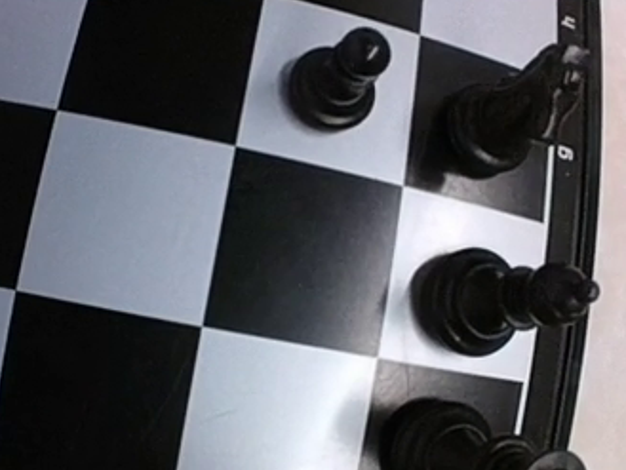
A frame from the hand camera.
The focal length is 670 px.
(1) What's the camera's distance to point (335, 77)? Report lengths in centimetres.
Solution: 11.0 centimetres.
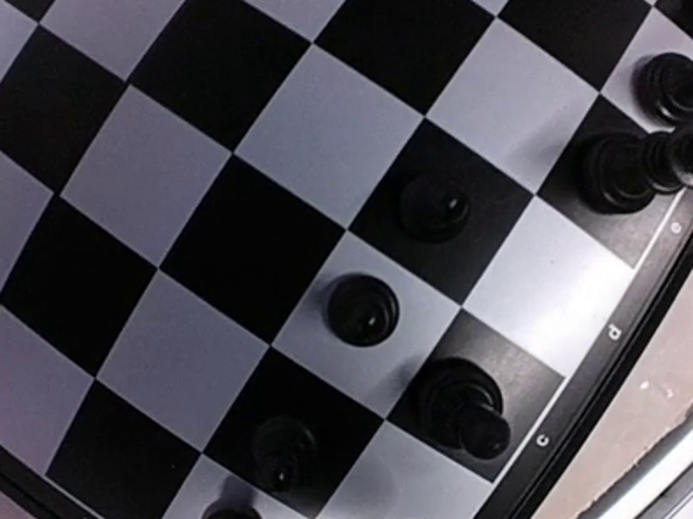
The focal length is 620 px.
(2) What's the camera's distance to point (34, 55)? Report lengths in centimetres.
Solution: 13.9 centimetres.
